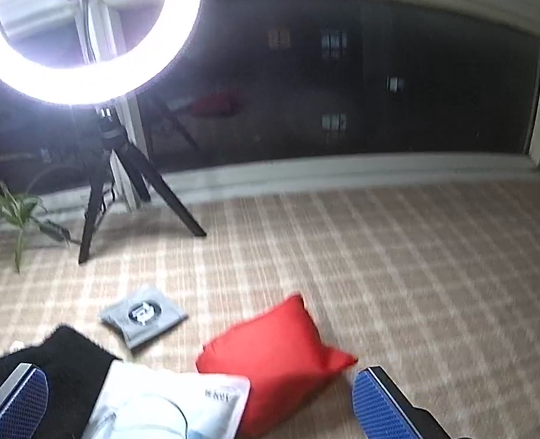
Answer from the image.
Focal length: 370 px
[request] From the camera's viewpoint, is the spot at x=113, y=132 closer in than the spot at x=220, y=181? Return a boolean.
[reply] true
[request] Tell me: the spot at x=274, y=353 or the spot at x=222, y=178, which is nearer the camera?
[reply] the spot at x=274, y=353
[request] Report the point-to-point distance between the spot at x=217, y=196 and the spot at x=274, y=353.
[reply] 34.6 centimeters
